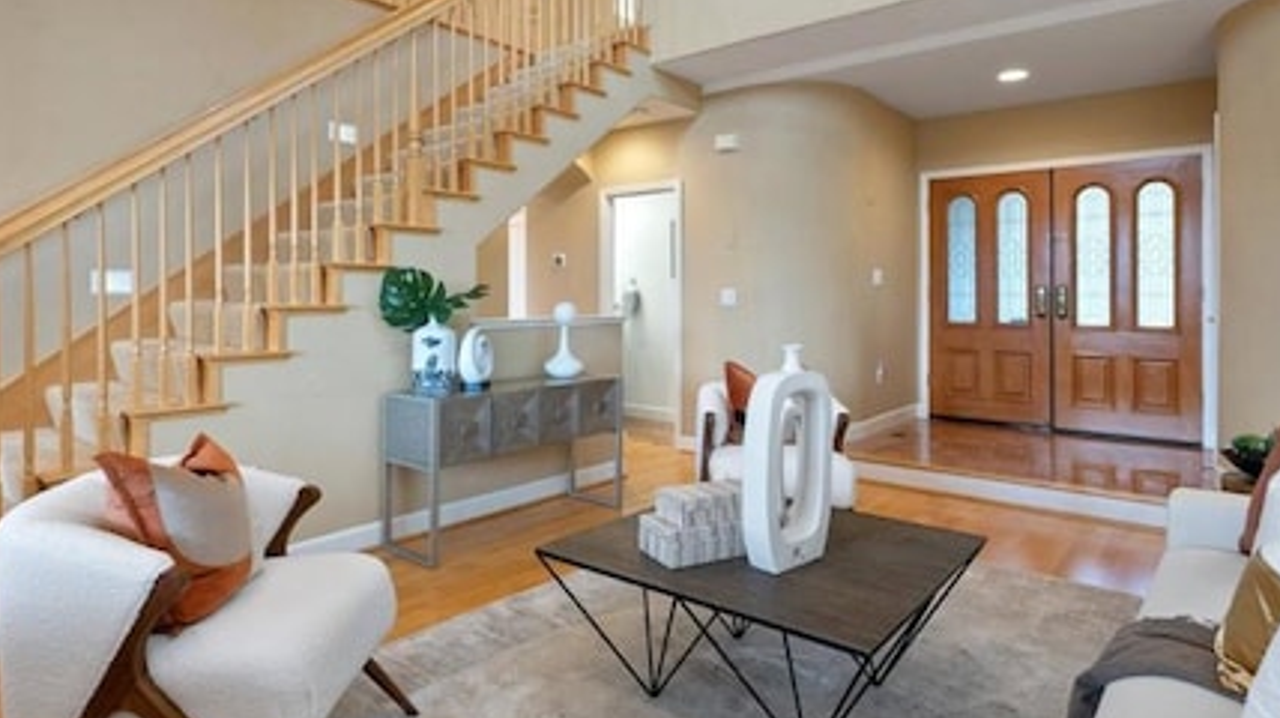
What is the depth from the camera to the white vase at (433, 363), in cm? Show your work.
Opposite edges: (435, 322), (432, 395)
Physical span parallel to the image plane ≈ 33.3 cm
Span in the image = √((435 - 432)² + (395 - 322)²) = 73 px
Focal length ≈ 770 px
Distance from the camera = focal length · physical span / span in the image = 770 · 33.3 / 73 = 351.2 cm
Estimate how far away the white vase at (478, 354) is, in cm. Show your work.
Opposite edges: (474, 326), (474, 390)
Physical span parallel to the image plane ≈ 30.2 cm
Span in the image = 390 - 326 = 64 px
Distance from the camera = focal length · physical span / span in the image = 770 · 30.2 / 64 = 363.3 cm
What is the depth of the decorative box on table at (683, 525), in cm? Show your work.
Opposite edges: (637, 525), (741, 525)
Physical span parallel to the image plane ≈ 29.7 cm
Span in the image = 741 - 637 = 104 px
Distance from the camera = focal length · physical span / span in the image = 770 · 29.7 / 104 = 219.9 cm
